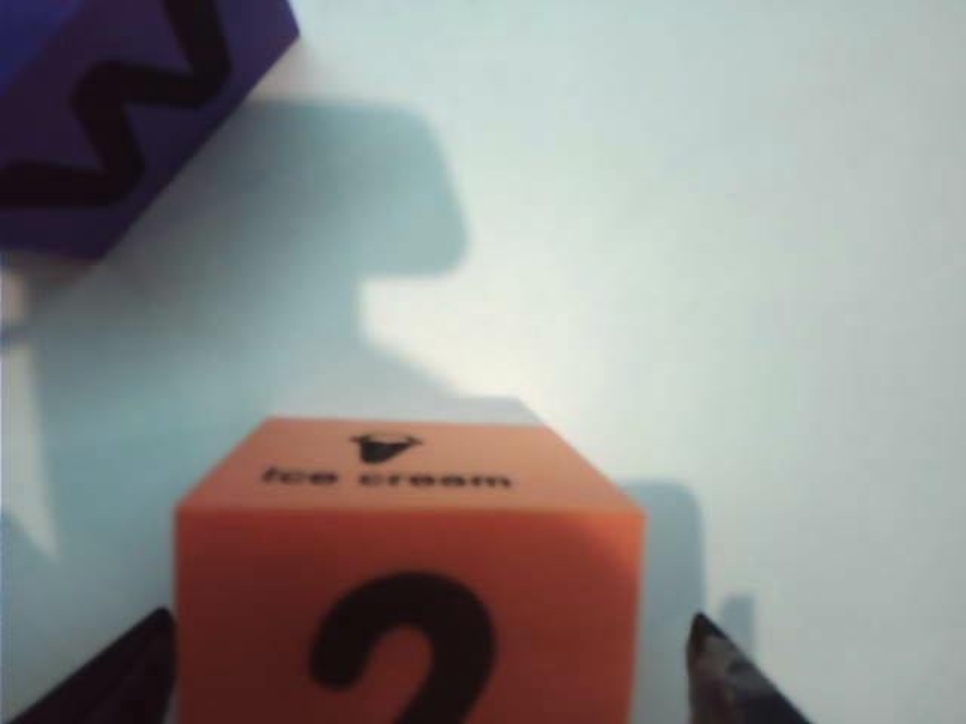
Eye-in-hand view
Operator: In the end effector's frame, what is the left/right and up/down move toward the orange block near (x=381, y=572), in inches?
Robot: Go 0.1 inches to the left and 1.0 inches up.
